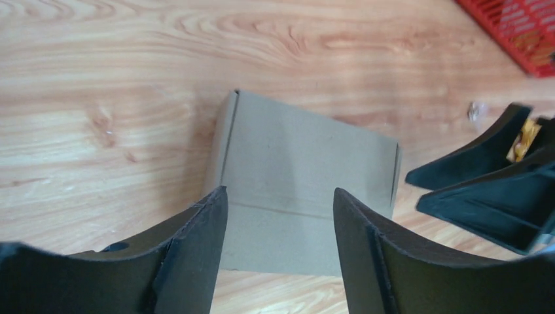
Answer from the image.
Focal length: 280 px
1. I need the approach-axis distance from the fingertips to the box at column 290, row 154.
7.2 cm
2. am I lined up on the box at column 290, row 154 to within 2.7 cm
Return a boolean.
false
